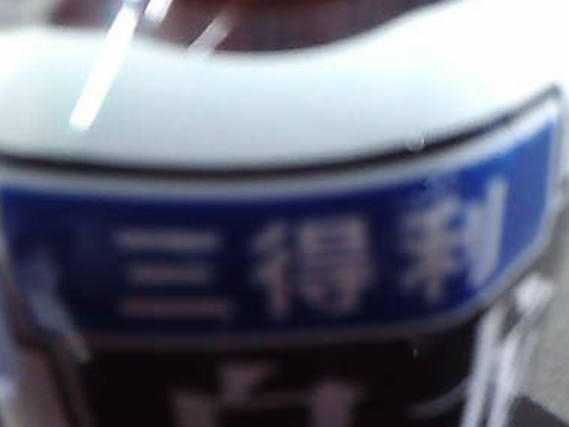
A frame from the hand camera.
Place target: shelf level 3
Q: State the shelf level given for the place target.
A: Level 3
Q: Report the depth value at the bottle seen at (x=280, y=246). In m, please. Answer in JSON.
A: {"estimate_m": 0.088}
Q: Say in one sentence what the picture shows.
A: The picture shows a blurry close-up of what looks like a bottle's label, with white Chinese characters on a blue band.
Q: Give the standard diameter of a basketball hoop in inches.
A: 18 inches
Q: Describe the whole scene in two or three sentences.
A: A blurry close-up shows a shiny container, likely a bottle, with a blue band carrying the white characters 三得利. Above the band is a pale white area with a reddish-brown part at the top, and below it is a dark section with part of another large character. Bright reflections streak across the surface, and a bit of grey background shows at the right.
Q: Estimate how far pixel (x=24, y=191) lies from pixel (x=149, y=102) in the physical scene. In m, please. Answer in JSON.
A: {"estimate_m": 0.027}
Q: Using depth, how far is pixel (x=200, y=144) from the bottle seen at (x=280, y=246)? In m, please. Answer in JSON.
A: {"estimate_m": 0.041}
Q: How far apart, point to point, are pixel (x=18, y=398) and pixel (x=338, y=159)? In m, please. Answer in JSON.
A: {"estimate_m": 0.100}
